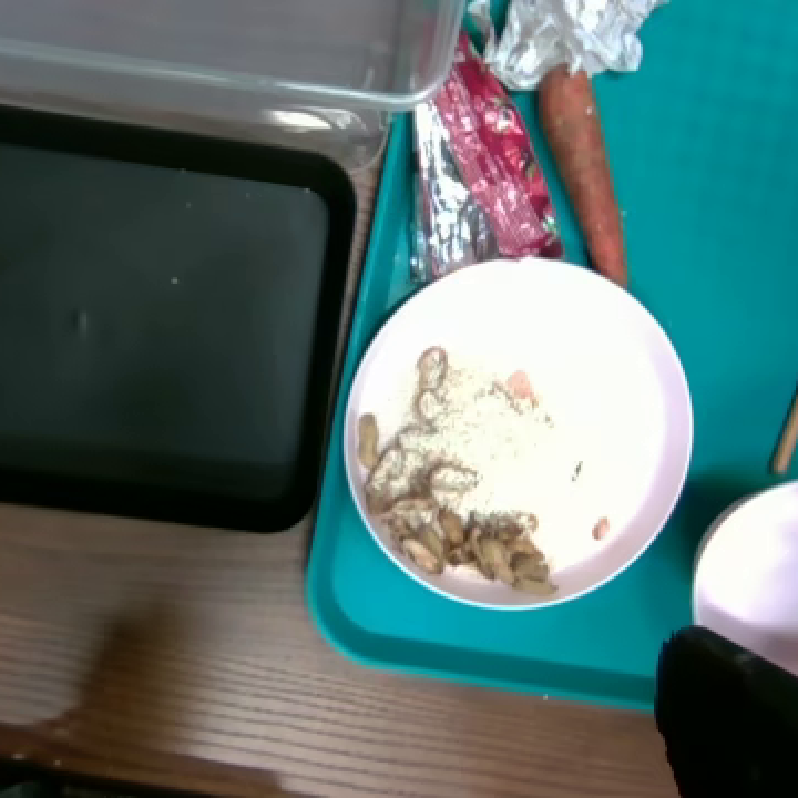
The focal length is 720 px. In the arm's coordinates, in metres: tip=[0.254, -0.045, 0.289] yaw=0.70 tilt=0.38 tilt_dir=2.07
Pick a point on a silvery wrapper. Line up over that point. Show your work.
Silvery wrapper: pixel (575, 34)
Where the gripper would land: (272, 418)
Error right in the picture ≈ 0.145 m
Error up in the picture ≈ 0.193 m
Picture right, in the arm's axes = (cos(yaw), sin(yaw)) = (cos(0.70), sin(0.70)) = (0.765, 0.644)
Picture up, in the arm's axes = (-sin(yaw), cos(yaw)) = (-0.644, 0.765)
Move = error right × picture right + error up × picture up = 0.145 × (0.765, 0.644) + 0.193 × (-0.644, 0.765) = (-0.013, 0.241) m
New position = tip + move = (0.254, -0.045) + (-0.013, 0.241) = (0.241, 0.196) m
Distance to move = √((-0.013)² + 0.241²) = 0.241 m
Lined up before moving (within 0.02 m)? 0.241 ≥ 0.02, so no
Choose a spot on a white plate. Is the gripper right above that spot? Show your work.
White plate: pixel (530, 313)
Where the gripper would land: (272, 418)
Error right in the picture ≈ 0.136 m
Error up in the picture ≈ 0.058 m
Picture right, in the arm's axes = (cos(yaw), sin(yaw)) = (cos(0.70), sin(0.70)) = (0.765, 0.644)
Picture up, in the arm's axes = (-sin(yaw), cos(yaw)) = (-0.644, 0.765)
Move = error right × picture right + error up × picture up = 0.136 × (0.765, 0.644) + 0.058 × (-0.644, 0.765) = (0.067, 0.132) m
New position = tip + move = (0.254, -0.045) + (0.067, 0.132) = (0.321, 0.087) m
Distance to move = √(0.067² + 0.132²) = 0.148 m
Lined up (within 0.02 m)? 0.148 ≥ 0.02, so no
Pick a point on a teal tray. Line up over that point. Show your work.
Teal tray: pixel (748, 123)
Where the gripper would land: (272, 418)
Error right in the picture ≈ 0.257 m
Error up in the picture ≈ 0.164 m
Picture right, in the arm's axes = (cos(yaw), sin(yaw)) = (cos(0.70), sin(0.70)) = (0.765, 0.644)
Picture up, in the arm's axes = (-sin(yaw), cos(yaw)) = (-0.644, 0.765)
Move = error right × picture right + error up × picture up = 0.257 × (0.765, 0.644) + 0.164 × (-0.644, 0.765) = (0.091, 0.291) m
New position = tip + move = (0.254, -0.045) + (0.091, 0.291) = (0.345, 0.246) m
Distance to move = √(0.091² + 0.291²) = 0.305 m
Lined up before moving (within 0.02 m)? 0.305 ≥ 0.02, so no
